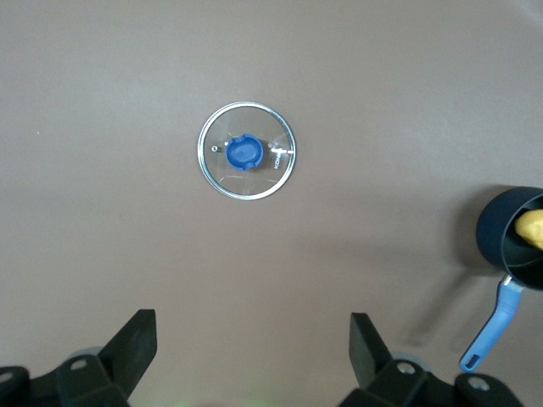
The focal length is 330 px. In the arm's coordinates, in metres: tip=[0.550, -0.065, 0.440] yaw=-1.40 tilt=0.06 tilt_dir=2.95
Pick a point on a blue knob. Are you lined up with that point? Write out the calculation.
Blue knob: pixel (243, 153)
Going straight down, the gripper lands at: (273, 206)
Error right in the image ≈ -0.045 m
Error up in the image ≈ 0.096 m
Image right, in the arm's axes = (cos(yaw), sin(yaw)) = (cos(-1.40), sin(-1.40)) = (0.170, -0.985)
Image up, in the arm's axes = (-sin(yaw), cos(yaw)) = (0.985, 0.170)
Move = error right × image right + error up × image up = -0.045 × (0.170, -0.985) + 0.096 × (0.985, 0.170) = (0.087, 0.061) m
Goal = tip + move = (0.550, -0.065) + (0.087, 0.061) = (0.637, -0.004) m
Distance to move = √(0.087² + 0.061²) = 0.106 m
Lined up (within 0.02 m)? 0.106 ≥ 0.02, so no
